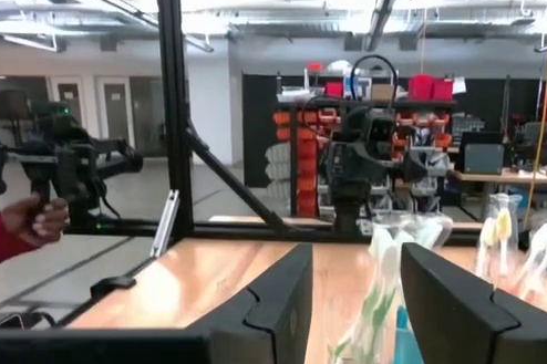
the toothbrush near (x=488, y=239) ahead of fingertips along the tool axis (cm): 24.0
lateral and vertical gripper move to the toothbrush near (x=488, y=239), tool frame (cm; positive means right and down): 16.3, 12.0
